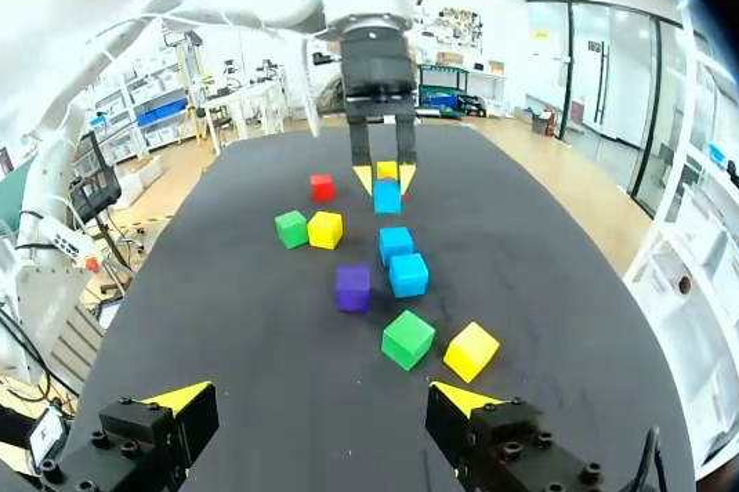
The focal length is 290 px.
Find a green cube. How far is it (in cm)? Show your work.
Location: (408, 339)
Endpoints: (391, 358), (422, 319)
Size in pixels = √((422 − 391)² + (358 − 319)²) = 50 px
Physical size ≈ 3.9 cm
Depth = focal length × physical size / size in pixels = 290 × 3.9 / 50 = 22.6 cm
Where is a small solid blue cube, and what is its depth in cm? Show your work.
Location: (408, 274)
Endpoints: (406, 254), (412, 296)
Size in pixels = √((412 − 406)² + (296 − 254)²) = 42 px
Physical size ≈ 4.1 cm
Depth = focal length × physical size / size in pixels = 290 × 4.1 / 42 = 28.3 cm
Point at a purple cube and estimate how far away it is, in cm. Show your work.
Location: (352, 279)
Endpoints: (352, 266), (352, 311)
Size in pixels = 311 − 266 = 45 px
Physical size ≈ 4.2 cm
Depth = focal length × physical size / size in pixels = 290 × 4.2 / 45 = 27.1 cm
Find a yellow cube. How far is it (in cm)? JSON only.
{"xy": [471, 350], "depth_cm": 19.6}
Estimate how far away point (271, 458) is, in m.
0.182
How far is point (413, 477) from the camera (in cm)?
16.3
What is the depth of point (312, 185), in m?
0.400
